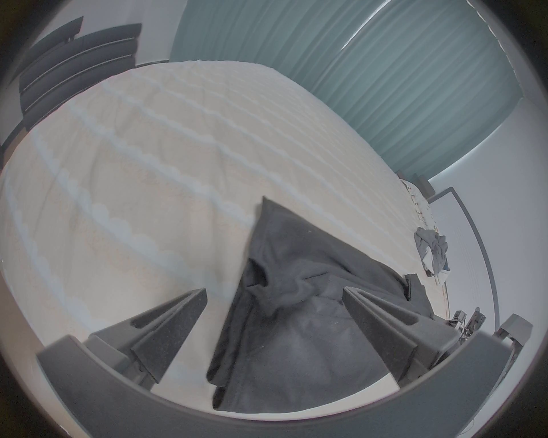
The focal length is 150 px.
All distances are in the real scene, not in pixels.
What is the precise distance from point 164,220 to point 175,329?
9.4 cm

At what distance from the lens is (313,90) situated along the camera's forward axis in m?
1.05

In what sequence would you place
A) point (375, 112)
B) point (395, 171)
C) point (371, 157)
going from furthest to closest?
1. point (395, 171)
2. point (375, 112)
3. point (371, 157)

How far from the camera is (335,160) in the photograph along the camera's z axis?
36.5 centimetres

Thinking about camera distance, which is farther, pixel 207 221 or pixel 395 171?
pixel 395 171

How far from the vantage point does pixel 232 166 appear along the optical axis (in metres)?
0.18

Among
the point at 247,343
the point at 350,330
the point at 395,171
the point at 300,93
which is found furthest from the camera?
the point at 395,171

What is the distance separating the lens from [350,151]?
51.1cm

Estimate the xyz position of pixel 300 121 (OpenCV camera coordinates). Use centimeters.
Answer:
(8.2, -28.7, 38.5)

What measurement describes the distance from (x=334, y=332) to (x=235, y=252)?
0.15 metres

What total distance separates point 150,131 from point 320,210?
272 millimetres

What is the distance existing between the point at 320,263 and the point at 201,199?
5.72 inches

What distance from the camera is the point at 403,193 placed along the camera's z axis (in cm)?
87.1

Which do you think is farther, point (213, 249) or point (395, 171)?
point (395, 171)

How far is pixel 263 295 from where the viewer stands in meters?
0.11

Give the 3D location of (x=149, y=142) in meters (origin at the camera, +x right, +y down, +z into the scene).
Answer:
(-0.149, -0.092, 0.135)

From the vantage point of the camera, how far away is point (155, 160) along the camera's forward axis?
0.13 meters

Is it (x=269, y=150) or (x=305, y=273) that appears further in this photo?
(x=269, y=150)

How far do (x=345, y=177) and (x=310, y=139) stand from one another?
0.13 meters

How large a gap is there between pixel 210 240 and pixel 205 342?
8.6 centimetres

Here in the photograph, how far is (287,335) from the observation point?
11.3 cm

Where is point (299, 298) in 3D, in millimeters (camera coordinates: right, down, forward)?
(25, 75, 128)

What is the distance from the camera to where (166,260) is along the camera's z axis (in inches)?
4.01
